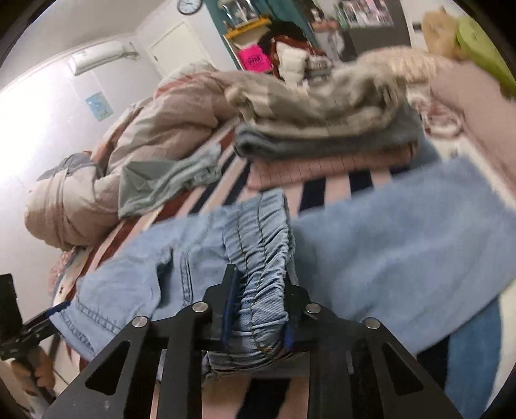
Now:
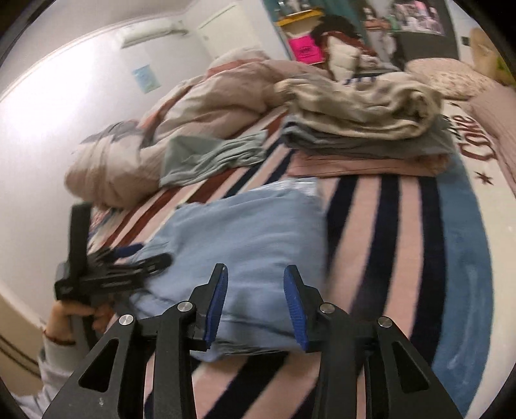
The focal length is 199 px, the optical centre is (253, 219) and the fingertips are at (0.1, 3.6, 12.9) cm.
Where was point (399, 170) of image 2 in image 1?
[368, 163]
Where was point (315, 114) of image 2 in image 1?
[270, 119]
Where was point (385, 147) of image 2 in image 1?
[349, 142]
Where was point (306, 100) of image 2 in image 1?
[259, 105]
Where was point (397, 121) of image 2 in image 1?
[360, 112]
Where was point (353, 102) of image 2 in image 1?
[311, 100]
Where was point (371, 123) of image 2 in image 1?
[332, 119]
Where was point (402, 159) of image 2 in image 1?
[369, 151]
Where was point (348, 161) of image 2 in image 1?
[312, 163]
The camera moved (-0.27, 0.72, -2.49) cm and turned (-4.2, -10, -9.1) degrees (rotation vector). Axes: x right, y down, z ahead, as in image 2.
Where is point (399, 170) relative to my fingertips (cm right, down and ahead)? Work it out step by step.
Match in image 1: (368, 163)
Lens distortion: too large to triangulate
Estimated depth: about 22.5 cm
Right of the camera: about 21.2 cm
Down from the camera: about -7.2 cm
Offset = (right, down, depth) - fingertips = (21.2, -7.2, 22.5) - (0.1, 3.6, 12.9) = (21.1, -10.8, 9.6) cm
Between the fingers? no
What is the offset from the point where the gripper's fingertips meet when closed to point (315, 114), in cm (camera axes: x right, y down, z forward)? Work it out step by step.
Match in image 1: (270, 119)
Lens distortion: too large to triangulate
Estimated depth: about 26.1 cm
Right of the camera: about 9.5 cm
Down from the camera: about -16.0 cm
Offset = (right, down, depth) - fingertips = (9.5, -16.0, 26.1) - (0.1, 3.6, 12.9) = (9.4, -19.6, 13.2) cm
Between the fingers? no
